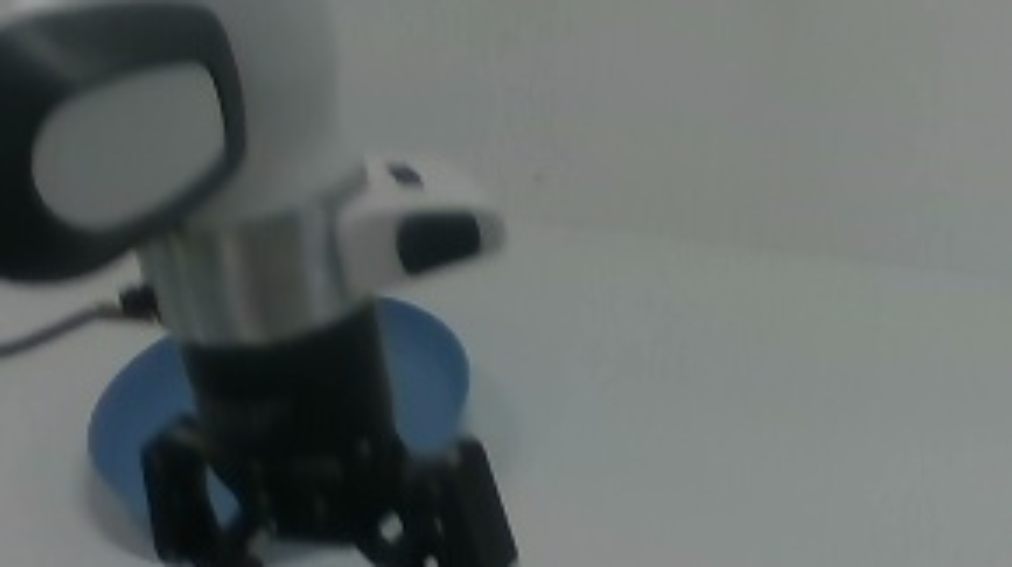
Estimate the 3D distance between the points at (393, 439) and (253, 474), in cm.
6.0
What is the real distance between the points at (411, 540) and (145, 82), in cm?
23.5
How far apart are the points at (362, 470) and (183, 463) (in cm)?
8.7
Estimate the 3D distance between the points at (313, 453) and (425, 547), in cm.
7.6
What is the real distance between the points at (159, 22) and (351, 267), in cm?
12.4
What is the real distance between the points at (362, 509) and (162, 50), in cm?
21.9
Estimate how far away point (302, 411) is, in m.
0.76
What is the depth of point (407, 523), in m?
0.82
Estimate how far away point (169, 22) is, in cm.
66.1
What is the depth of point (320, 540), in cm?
81.7
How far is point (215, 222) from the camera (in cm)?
71.9
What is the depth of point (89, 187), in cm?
64.4
